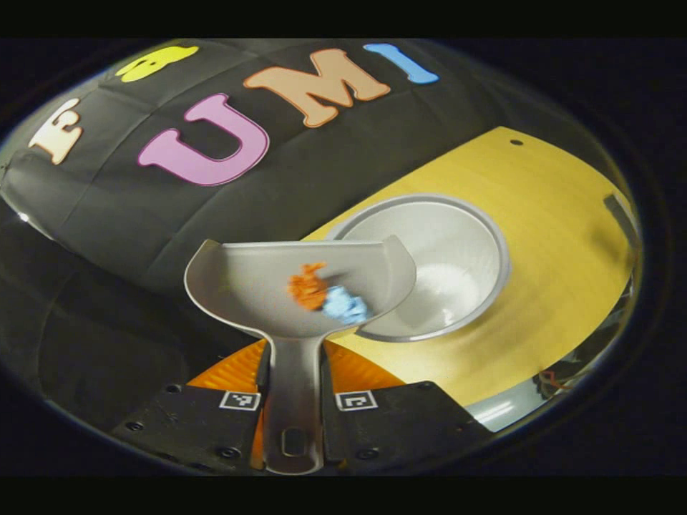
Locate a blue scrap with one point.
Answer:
[346,305]

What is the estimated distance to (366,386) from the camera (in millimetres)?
86

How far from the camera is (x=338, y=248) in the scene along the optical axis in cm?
20.6

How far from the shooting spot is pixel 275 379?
95mm

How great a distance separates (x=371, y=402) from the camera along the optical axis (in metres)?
0.066

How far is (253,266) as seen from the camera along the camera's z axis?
0.599 feet

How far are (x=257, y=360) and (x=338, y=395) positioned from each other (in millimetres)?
52

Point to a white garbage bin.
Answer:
(449, 264)

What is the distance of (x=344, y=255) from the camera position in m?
0.201

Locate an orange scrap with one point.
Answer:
(307, 286)

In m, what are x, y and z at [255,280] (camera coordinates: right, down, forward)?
(-0.071, 0.022, 0.174)

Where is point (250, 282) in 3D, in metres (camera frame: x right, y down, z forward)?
(-0.075, 0.023, 0.172)

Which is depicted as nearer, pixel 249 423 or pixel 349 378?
pixel 249 423

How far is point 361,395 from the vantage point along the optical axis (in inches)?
2.77

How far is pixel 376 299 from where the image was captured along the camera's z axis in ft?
0.582

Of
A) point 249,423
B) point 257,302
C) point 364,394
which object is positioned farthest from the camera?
point 257,302

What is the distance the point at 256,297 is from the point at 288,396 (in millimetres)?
97

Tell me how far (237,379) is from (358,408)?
2.21 inches

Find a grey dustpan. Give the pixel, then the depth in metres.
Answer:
(262,282), 0.174 metres

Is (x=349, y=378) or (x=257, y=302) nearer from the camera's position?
(x=349, y=378)

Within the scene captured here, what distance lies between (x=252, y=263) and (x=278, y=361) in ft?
0.358
